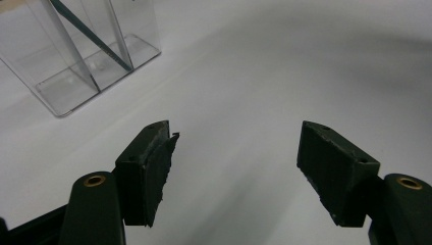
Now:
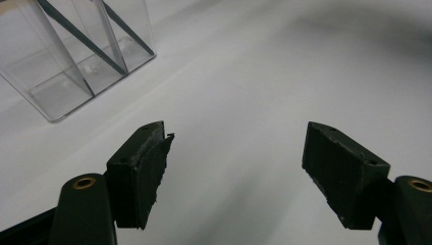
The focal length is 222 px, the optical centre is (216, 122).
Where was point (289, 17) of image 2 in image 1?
[294, 16]
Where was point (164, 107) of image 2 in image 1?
[169, 104]
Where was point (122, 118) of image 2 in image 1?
[127, 115]
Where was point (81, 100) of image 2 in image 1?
[86, 96]
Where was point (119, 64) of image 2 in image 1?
[125, 61]
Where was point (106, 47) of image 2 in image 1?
[112, 43]
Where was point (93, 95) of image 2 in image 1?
[99, 91]
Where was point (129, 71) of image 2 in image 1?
[135, 68]
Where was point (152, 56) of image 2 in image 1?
[157, 53]
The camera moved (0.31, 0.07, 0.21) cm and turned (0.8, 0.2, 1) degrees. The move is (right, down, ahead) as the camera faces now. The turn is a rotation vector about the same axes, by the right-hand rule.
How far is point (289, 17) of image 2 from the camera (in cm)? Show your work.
Match in image 1: (294, 16)
Lens distortion: small
With the camera's turn undone = (294, 16) rotated by (-0.8, -0.2, -1) degrees = (291, 19)
Shift in x = 291 - 289 = 2 px, too small to triangulate
Depth by eye: about 31.1 cm
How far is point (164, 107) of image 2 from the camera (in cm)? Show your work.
Match in image 1: (169, 104)
Lens distortion: small
With the camera's turn undone = (169, 104) rotated by (-0.8, -0.2, -1) degrees = (168, 108)
Shift in x = 168 - 164 = 4 px, too small to triangulate
Depth by eye: about 21.3 cm
